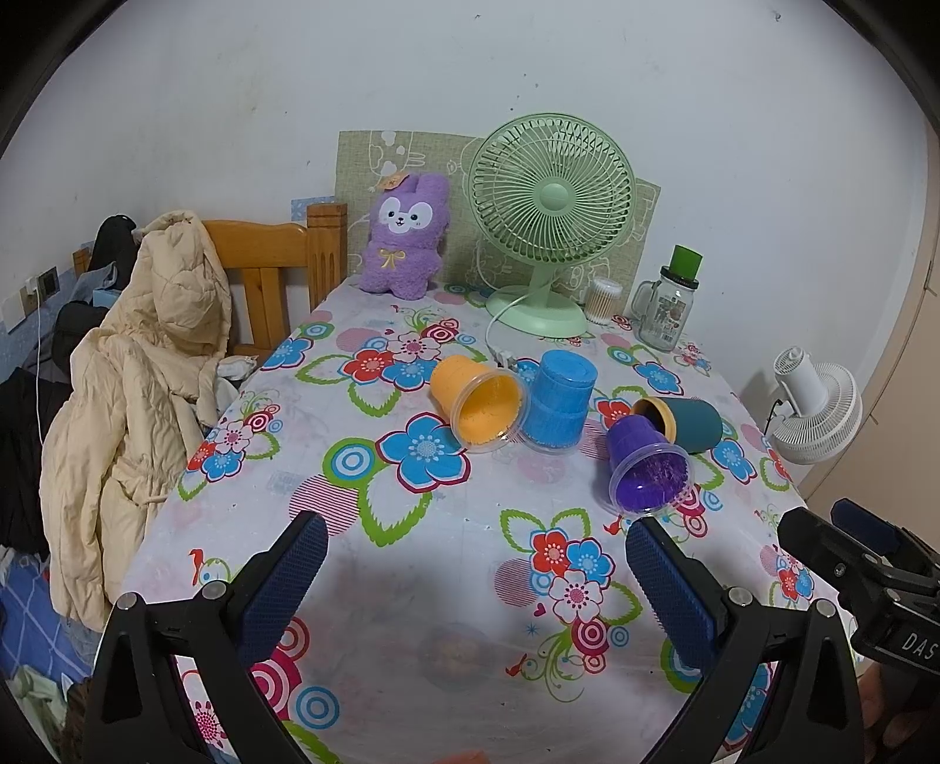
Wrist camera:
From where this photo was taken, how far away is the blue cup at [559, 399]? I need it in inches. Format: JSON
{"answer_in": 12.2}

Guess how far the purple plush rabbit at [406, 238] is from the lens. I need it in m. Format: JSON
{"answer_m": 0.522}

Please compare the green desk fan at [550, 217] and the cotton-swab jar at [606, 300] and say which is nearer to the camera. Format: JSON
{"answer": "green desk fan"}

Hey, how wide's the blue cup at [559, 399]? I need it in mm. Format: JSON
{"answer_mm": 59}

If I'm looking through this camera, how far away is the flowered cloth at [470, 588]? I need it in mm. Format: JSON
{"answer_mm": 226}

